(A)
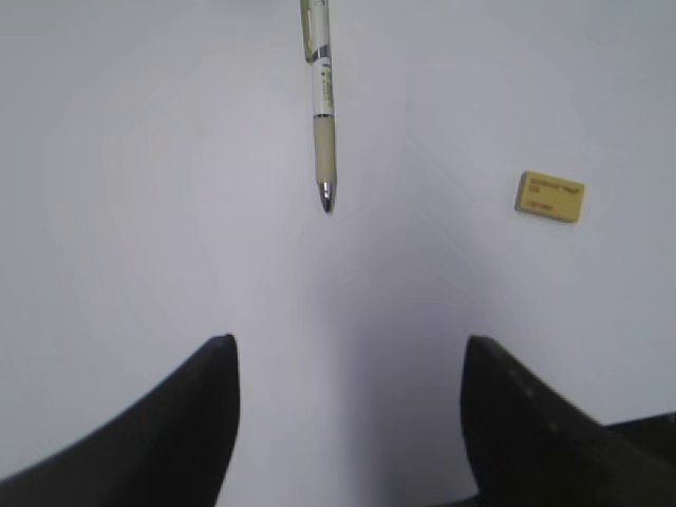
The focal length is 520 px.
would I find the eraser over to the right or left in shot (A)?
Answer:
right
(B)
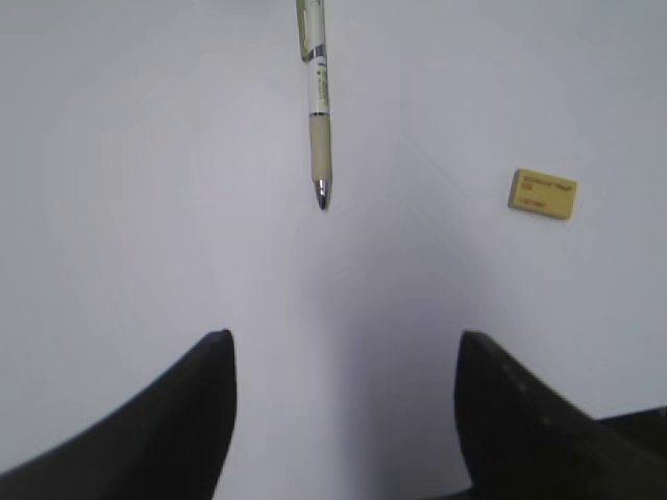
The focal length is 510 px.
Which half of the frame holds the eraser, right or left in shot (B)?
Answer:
right
